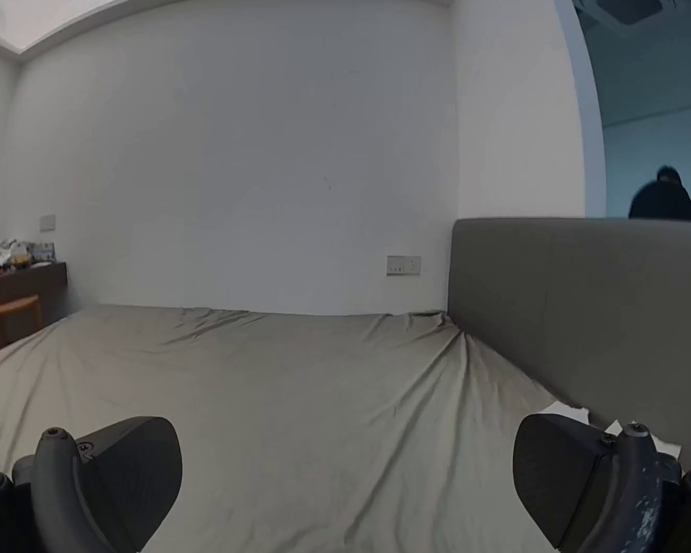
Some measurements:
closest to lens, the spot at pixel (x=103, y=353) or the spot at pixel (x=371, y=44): The spot at pixel (x=103, y=353).
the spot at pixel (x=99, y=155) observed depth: 1.22 meters.
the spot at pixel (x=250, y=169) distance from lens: 1.33 meters.
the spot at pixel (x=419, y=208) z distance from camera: 1.44 meters.
